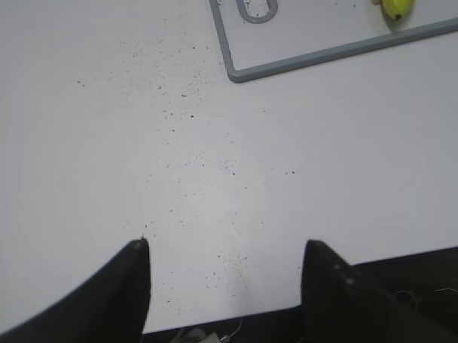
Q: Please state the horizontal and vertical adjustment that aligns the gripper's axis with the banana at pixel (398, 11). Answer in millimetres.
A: Right: 159 millimetres, then up: 88 millimetres
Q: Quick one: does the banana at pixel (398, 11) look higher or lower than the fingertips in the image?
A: Higher
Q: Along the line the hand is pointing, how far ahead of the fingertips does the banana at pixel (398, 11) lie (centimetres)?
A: Around 26.6 centimetres
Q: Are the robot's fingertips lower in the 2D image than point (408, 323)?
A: No
